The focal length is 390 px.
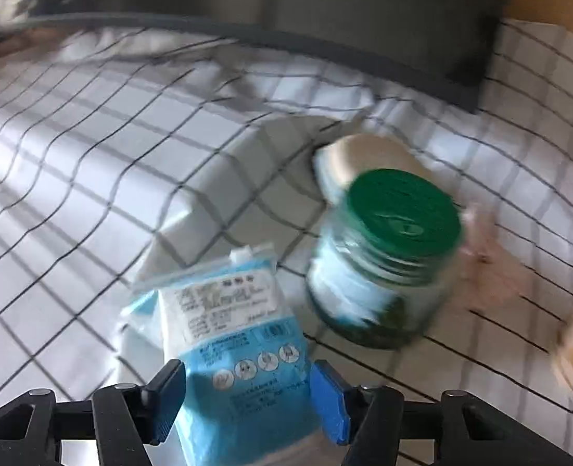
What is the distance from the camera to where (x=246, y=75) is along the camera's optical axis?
40.6cm

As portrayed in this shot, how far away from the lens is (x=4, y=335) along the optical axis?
192 mm

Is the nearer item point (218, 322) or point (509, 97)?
point (218, 322)

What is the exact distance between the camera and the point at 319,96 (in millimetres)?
386

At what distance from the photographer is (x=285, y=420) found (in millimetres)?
129

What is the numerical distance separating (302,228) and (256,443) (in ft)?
0.576

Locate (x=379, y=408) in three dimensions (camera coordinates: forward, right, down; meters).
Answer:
(0.086, 0.023, 0.042)

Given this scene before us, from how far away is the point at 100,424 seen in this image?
7.1 cm

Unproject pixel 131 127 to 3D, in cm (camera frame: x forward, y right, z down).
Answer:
(29.0, -12.2, -8.8)

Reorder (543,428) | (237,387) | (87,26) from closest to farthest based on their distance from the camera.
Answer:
(237,387), (543,428), (87,26)

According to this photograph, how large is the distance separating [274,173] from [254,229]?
4.7 centimetres

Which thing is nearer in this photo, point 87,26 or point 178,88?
point 178,88

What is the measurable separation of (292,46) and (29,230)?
278mm

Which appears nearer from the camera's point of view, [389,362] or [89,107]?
[389,362]

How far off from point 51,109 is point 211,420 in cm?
32.8

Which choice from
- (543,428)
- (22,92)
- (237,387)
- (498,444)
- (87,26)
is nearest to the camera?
(498,444)

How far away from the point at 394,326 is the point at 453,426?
128 mm

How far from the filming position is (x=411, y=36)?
28.1 centimetres

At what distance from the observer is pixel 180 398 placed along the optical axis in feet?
0.377

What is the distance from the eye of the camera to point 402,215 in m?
0.189

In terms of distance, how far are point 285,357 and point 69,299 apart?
160 mm

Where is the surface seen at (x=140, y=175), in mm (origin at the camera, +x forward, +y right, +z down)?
(263, -103, -43)

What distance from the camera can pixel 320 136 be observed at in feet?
1.050
